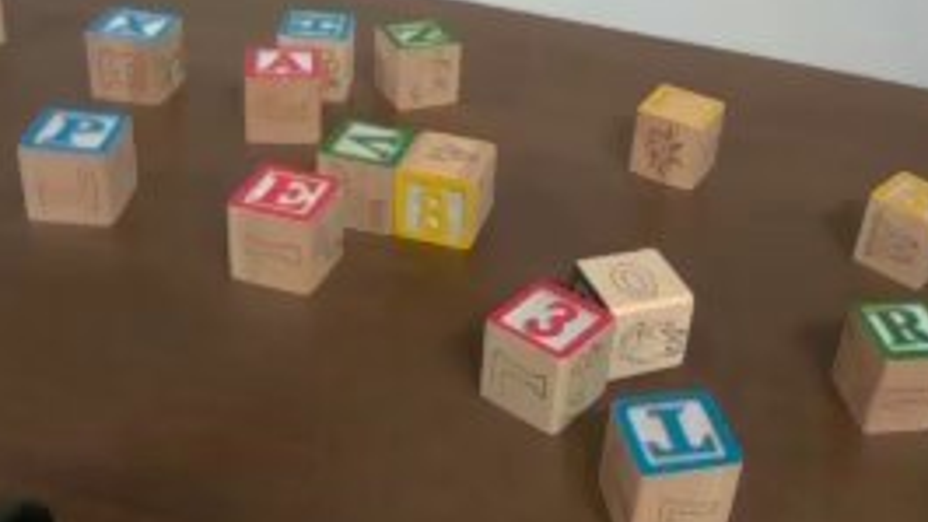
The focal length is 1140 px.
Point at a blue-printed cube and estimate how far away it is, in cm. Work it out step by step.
Location: (71, 155)
Edges: (77, 110), (77, 222)
Size in the image = 222 - 110 = 112 px
Actual size ≈ 4.1 cm
Depth = focal length · actual size / size in the image = 1140 · 4.1 / 112 = 41.7 cm
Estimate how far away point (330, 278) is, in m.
0.405
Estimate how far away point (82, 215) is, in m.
0.409
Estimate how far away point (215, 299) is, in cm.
38.6
